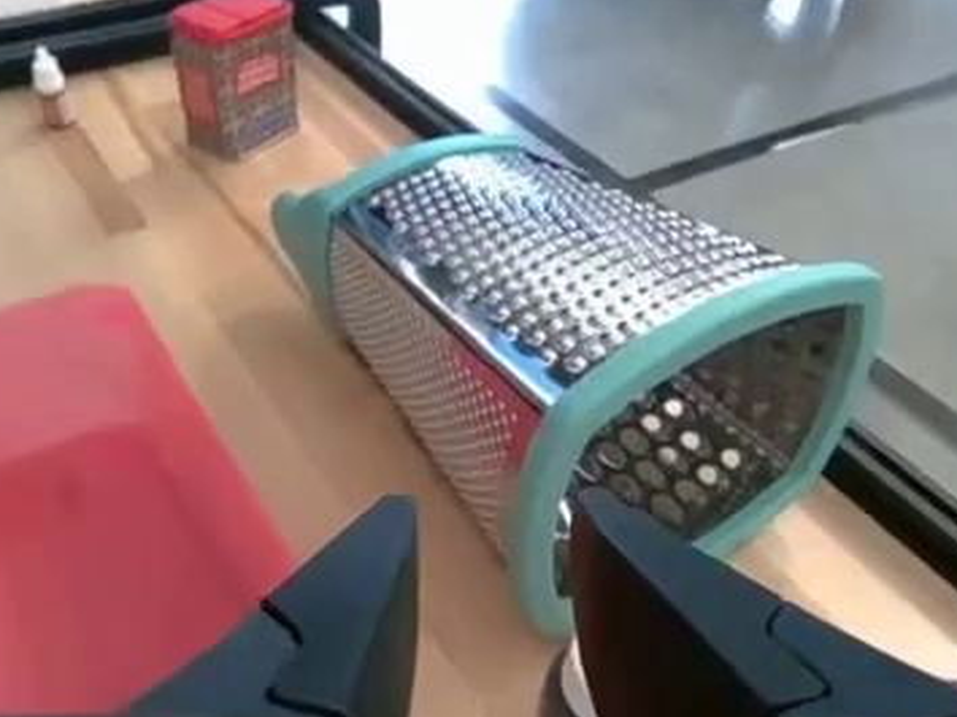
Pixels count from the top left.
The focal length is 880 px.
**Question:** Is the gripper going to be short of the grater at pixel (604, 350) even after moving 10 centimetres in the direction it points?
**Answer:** Yes

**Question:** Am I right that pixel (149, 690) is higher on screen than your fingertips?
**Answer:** No

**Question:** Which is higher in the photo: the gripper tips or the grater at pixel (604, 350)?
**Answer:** The grater at pixel (604, 350)

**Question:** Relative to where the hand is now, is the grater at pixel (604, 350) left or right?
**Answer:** Right

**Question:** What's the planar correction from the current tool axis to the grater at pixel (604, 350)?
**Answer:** Right by 4.1 centimetres and down by 2.4 centimetres

